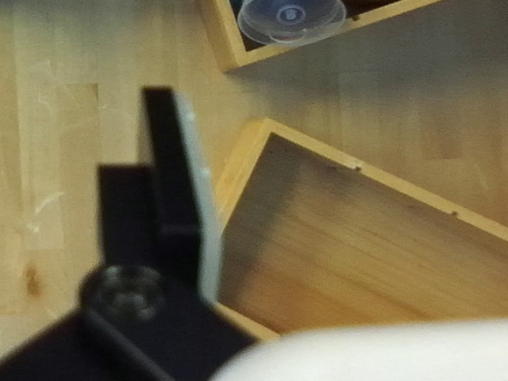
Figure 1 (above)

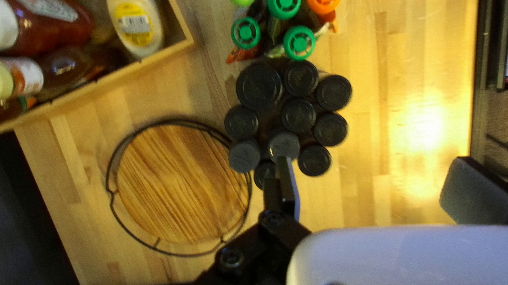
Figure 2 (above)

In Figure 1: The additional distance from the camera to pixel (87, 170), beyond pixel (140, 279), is 20.5 in.
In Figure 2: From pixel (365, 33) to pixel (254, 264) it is 16.4 in.
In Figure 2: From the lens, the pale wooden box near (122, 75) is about 14.3 in away.
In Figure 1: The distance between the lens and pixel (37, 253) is 24.6 in.
